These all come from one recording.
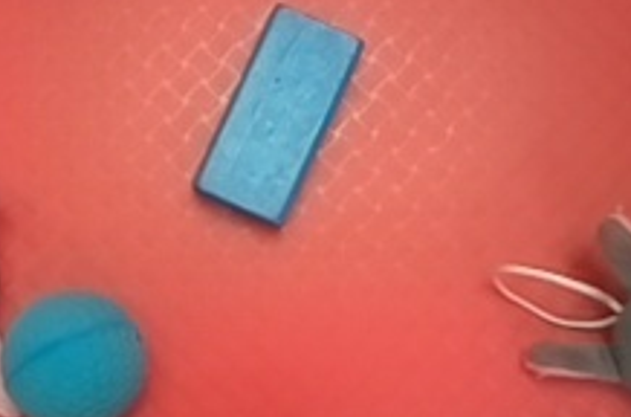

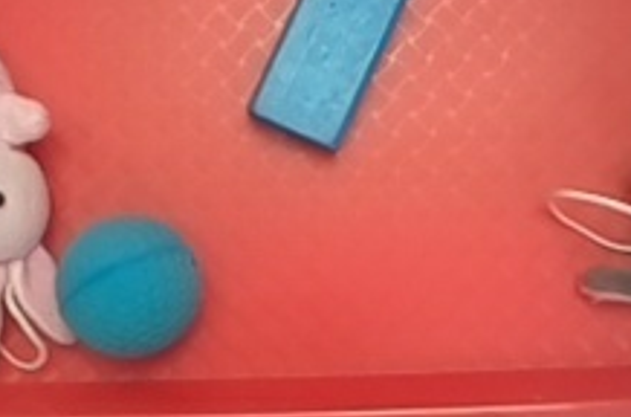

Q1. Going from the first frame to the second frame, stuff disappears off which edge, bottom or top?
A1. top

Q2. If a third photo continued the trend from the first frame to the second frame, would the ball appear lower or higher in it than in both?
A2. higher

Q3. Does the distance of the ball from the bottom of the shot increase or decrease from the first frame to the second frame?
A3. increase

